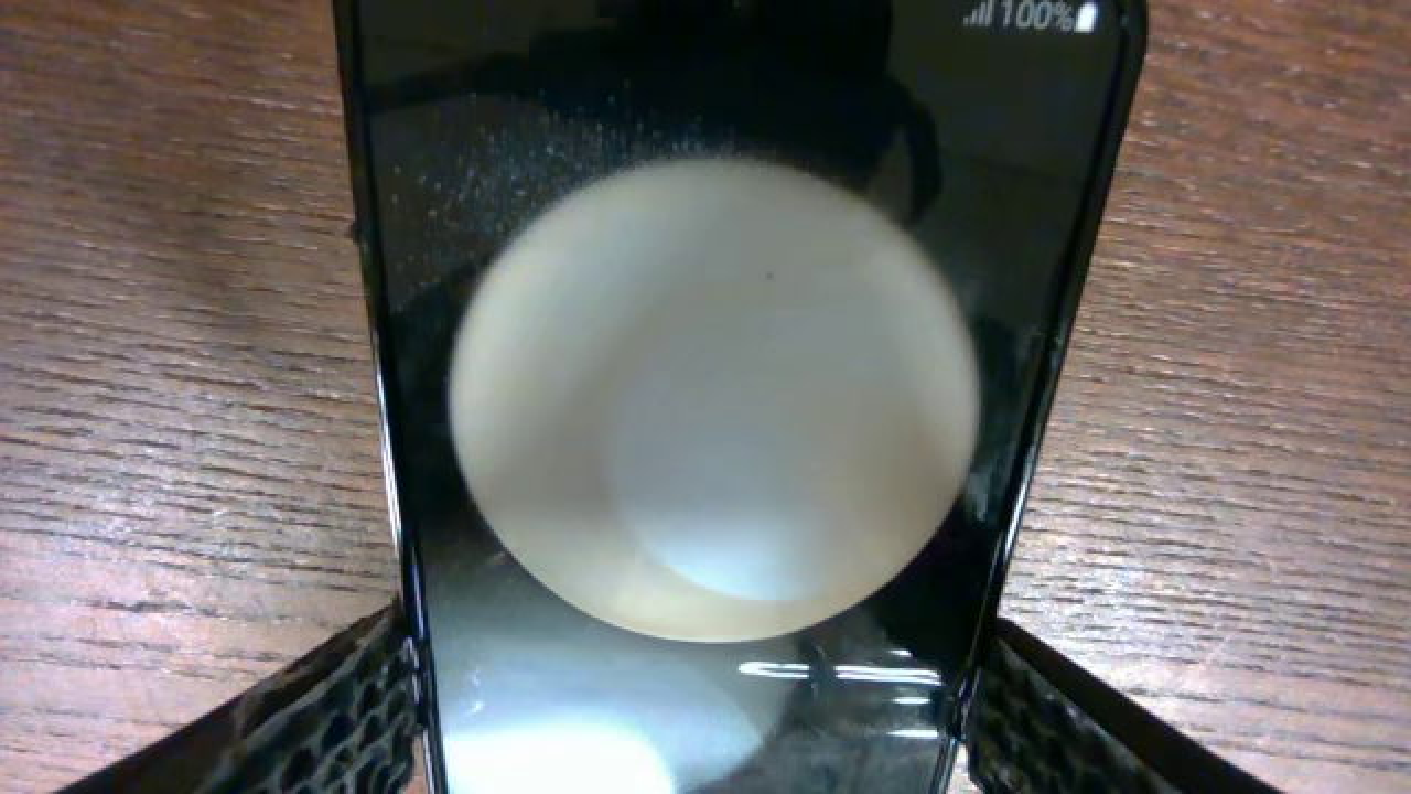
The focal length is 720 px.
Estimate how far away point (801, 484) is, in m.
0.08
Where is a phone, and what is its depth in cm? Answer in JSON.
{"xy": [942, 102], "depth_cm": 6.4}
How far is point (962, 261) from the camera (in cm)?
7.0
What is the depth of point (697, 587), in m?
0.08
